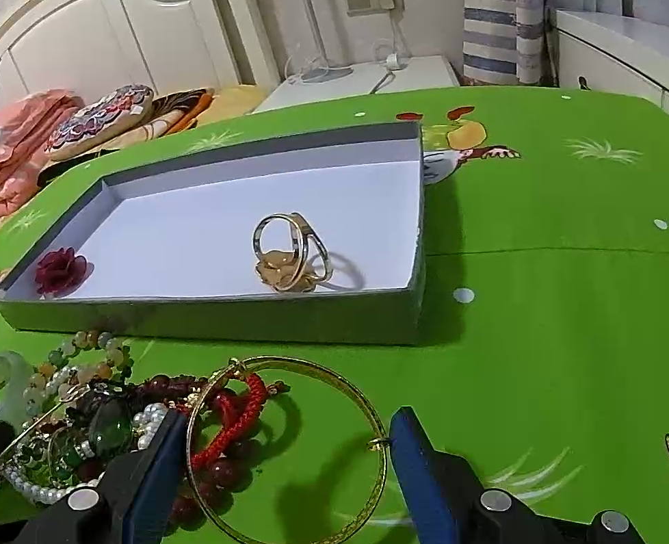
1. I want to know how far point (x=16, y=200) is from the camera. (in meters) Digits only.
1.076
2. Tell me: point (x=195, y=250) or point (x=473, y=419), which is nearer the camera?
point (x=473, y=419)
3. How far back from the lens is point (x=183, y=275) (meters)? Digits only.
0.245
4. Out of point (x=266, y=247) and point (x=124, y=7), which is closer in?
point (x=266, y=247)
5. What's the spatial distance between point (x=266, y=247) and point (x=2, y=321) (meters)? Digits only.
0.235
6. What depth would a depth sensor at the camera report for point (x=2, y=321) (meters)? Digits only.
0.264
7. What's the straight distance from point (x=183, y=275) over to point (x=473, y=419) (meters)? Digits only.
0.184
